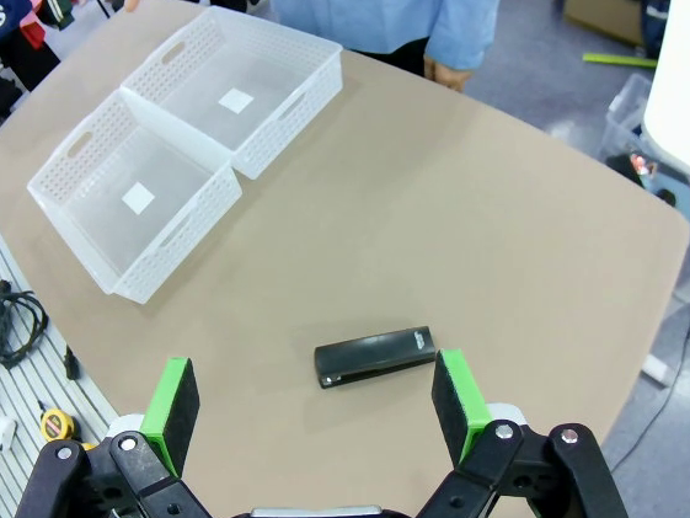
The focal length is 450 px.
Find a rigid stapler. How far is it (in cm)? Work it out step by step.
Pixel: (376, 356)
Endpoints: (314, 369), (431, 340)
Size in pixels = sqrt((431 - 314)^2 + (369 - 340)^2) = 121 px
Real size: about 11.4 cm
Distance from the camera = focal length * real size / size in pixels = 450 * 11.4 / 121 = 42.4 cm
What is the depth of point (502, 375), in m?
0.400
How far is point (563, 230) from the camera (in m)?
0.449
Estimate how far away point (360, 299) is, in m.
0.473
